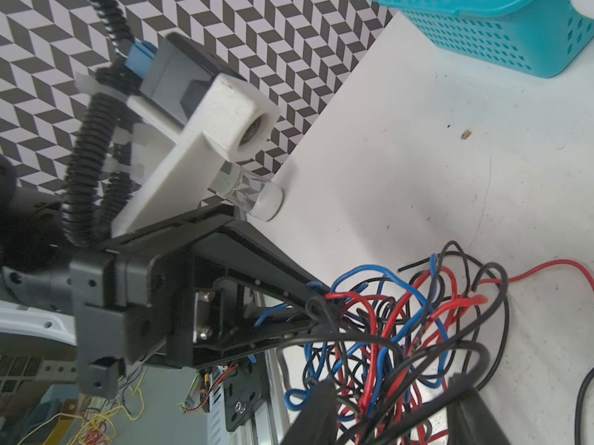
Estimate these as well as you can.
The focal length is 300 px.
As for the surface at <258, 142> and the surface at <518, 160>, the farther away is the surface at <518, 160>.
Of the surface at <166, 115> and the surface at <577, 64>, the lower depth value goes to the surface at <166, 115>.
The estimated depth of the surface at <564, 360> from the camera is 15.4 cm.
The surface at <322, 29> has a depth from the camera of 56.7 cm.
